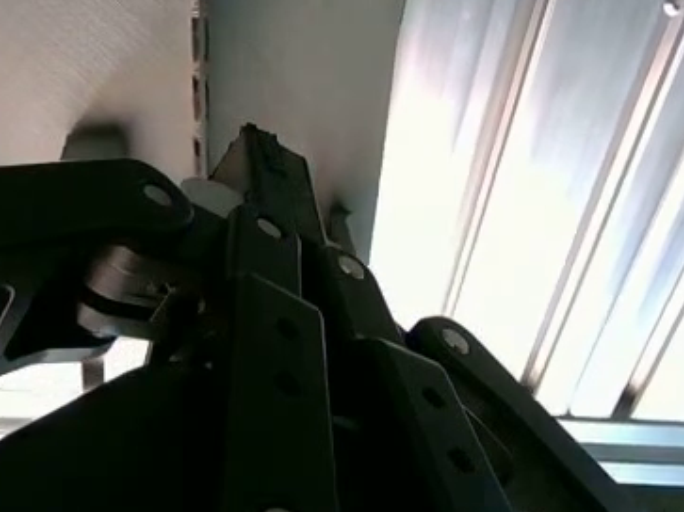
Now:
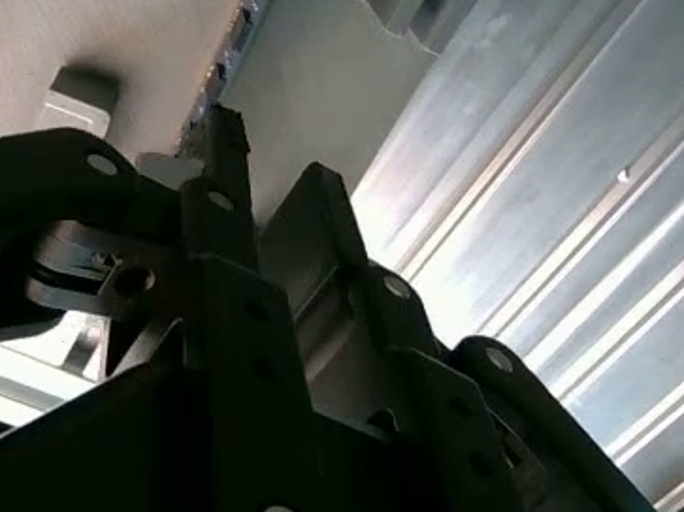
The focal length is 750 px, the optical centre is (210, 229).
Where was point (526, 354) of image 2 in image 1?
[647, 230]
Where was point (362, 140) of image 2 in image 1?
[370, 87]
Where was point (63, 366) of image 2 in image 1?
hidden
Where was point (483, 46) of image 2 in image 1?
out of view
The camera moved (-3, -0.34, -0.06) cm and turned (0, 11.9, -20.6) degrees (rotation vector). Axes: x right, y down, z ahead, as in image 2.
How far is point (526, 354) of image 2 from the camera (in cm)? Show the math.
Same point in image 1: (647, 230)
Lens distortion: small
With the camera's turn undone = (647, 230) rotated by (0, -11.9, 20.6) degrees = (436, 344)
Disparity in x = 436 - 526 = -90 px
Pixels from centre = 436 - 210 = 226 px
Depth = (focal length · move right - pixels from centre · move ahead) / disparity = (750 · (-3) - 226 · (-0.06)) / (-90) = (-2250 - (-13.56)) / (-90) = -2236.44 / (-90) = 24.8 cm
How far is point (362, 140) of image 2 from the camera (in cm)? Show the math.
Same point in image 1: (370, 87)
Lens distortion: small
With the camera's turn undone = (370, 87) rotated by (0, -11.9, 20.6) degrees = (253, 127)
Disparity in x = 253 - 362 = -109 px
Pixels from centre = 253 - 210 = 43 px
Depth = (focal length · move right - pixels from centre · move ahead) / disparity = (750 · (-3) - 43 · (-0.06)) / (-109) = (-2250 - (-2.58)) / (-109) = -2247.42 / (-109) = 20.6 cm
